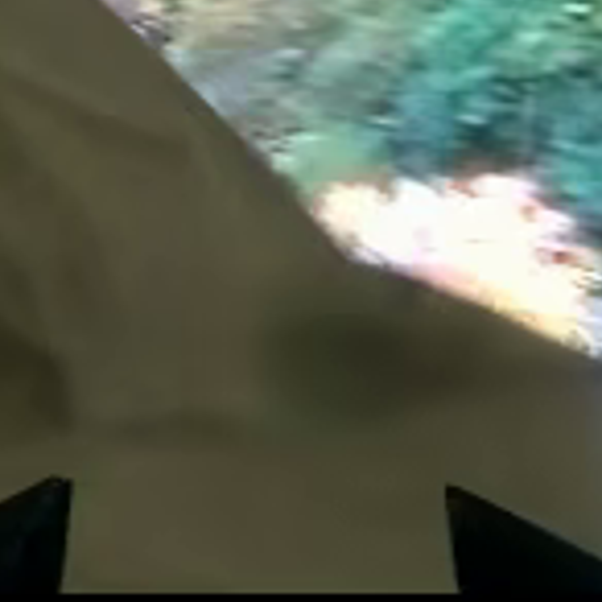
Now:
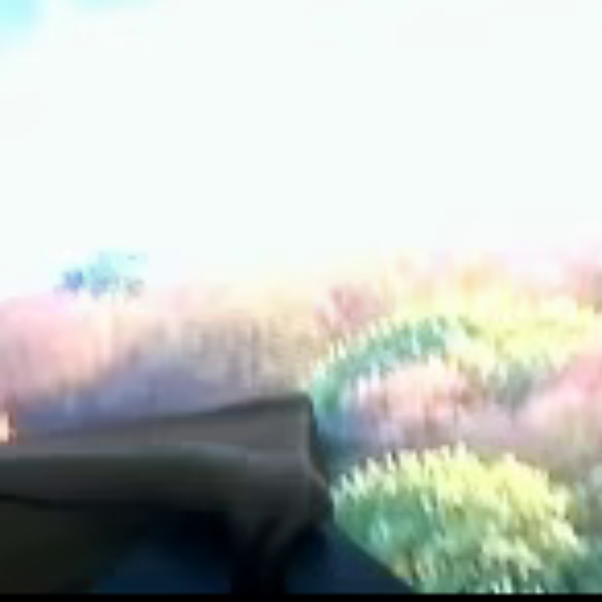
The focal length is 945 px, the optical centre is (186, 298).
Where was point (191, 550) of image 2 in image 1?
on the gripper
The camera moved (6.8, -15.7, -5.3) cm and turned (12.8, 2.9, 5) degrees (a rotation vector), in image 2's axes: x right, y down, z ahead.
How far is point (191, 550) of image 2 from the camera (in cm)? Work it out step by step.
Same point in image 1: it moves with the camera, so can't triangulate
Depth ≈ 12.7 cm
